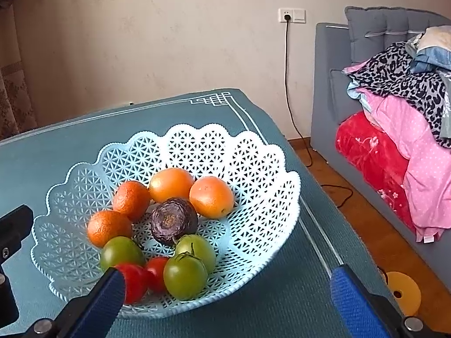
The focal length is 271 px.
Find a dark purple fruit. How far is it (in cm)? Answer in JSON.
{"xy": [173, 221], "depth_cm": 21.2}
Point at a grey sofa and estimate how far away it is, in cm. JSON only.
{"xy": [331, 88], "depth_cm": 144.3}
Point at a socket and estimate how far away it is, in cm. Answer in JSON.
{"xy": [292, 15], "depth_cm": 131.8}
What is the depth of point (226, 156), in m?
0.270
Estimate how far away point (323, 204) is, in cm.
26.6
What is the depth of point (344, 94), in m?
1.384
